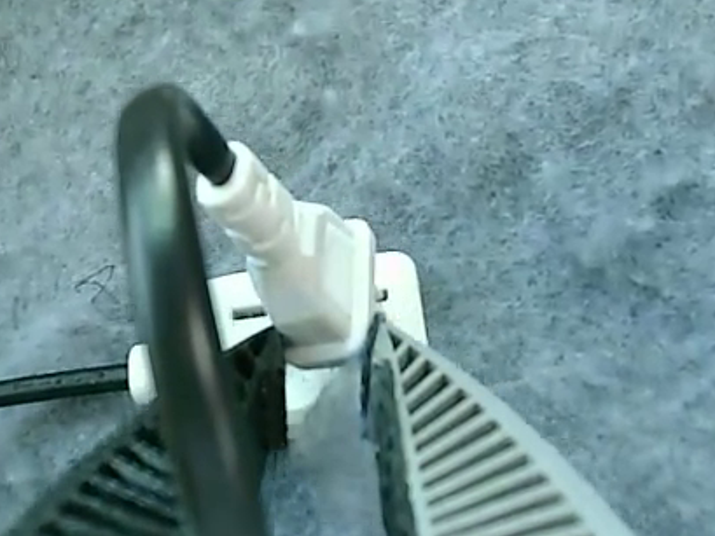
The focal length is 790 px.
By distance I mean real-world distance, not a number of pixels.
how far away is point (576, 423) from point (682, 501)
Best guess: 2.1 centimeters.
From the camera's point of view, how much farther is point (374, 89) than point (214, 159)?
By about 7.7 centimeters.
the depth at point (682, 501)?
It's about 14.0 centimeters away.
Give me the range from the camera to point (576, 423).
Maybe 14.6 centimeters.
